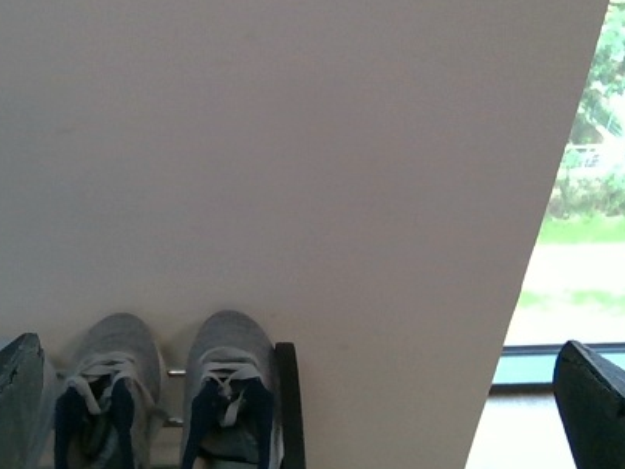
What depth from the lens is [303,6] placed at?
441mm

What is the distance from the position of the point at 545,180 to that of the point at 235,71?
0.283m

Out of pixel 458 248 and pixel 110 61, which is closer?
pixel 110 61

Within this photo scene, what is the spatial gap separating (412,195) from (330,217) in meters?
0.072

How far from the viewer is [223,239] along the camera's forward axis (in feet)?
1.768

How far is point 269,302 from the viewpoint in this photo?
58.1cm

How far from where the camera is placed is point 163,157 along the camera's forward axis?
0.491 metres

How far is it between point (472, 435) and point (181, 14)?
1.821ft

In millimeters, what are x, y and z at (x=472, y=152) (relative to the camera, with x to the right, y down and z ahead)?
(131, -68, 523)

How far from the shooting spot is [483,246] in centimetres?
57.8

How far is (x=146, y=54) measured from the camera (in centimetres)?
44.4

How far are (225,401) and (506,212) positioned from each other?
0.962 feet

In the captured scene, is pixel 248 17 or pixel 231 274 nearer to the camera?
pixel 248 17

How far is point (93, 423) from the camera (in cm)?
45.5

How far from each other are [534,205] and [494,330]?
0.472 ft

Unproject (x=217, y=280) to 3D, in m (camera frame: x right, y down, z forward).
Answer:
(-0.088, 0.042, 0.562)

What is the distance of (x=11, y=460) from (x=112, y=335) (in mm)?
480

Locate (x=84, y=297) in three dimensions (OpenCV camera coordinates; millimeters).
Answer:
(-211, 59, 555)

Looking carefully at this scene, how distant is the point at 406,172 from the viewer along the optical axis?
525 millimetres

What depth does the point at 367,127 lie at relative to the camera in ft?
1.636

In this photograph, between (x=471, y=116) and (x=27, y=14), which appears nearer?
(x=27, y=14)
